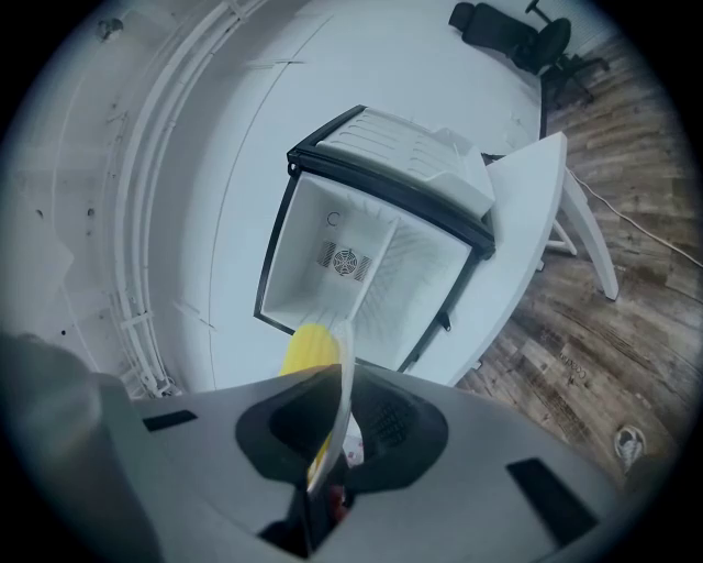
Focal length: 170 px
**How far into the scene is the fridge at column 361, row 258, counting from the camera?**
21.7 in.

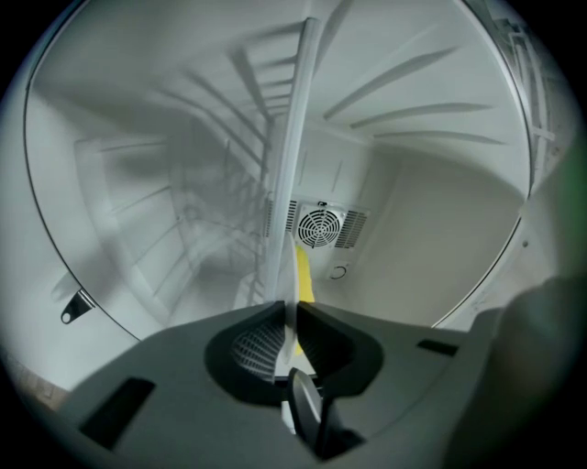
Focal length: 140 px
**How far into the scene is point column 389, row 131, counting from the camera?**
4.7 in.

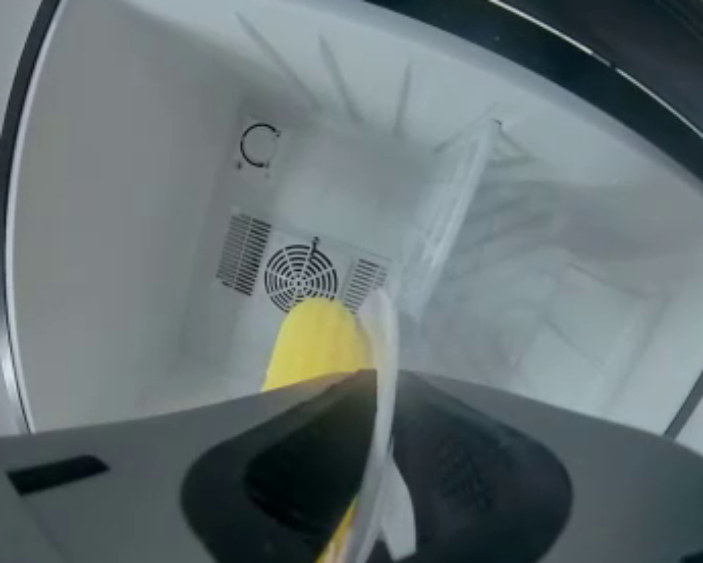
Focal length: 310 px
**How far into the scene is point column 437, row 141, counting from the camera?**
8.4 in.

